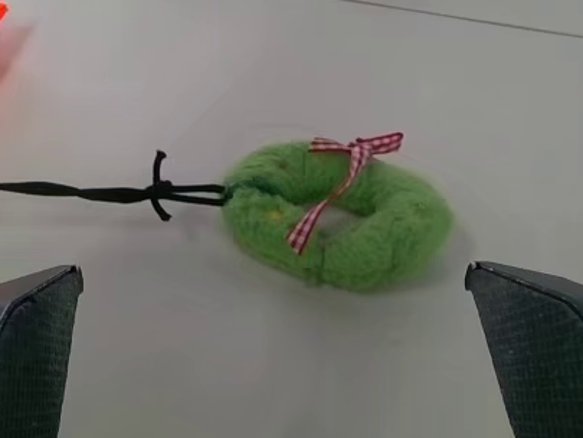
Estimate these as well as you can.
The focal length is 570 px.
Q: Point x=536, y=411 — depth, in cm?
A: 8.4 centimetres
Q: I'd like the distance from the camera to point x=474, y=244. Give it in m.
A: 0.187 metres
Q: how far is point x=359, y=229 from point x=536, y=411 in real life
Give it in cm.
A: 9.9 centimetres
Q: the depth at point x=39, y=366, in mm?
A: 75 millimetres
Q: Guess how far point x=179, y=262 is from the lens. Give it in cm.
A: 18.4 centimetres
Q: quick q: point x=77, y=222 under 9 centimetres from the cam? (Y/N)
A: N
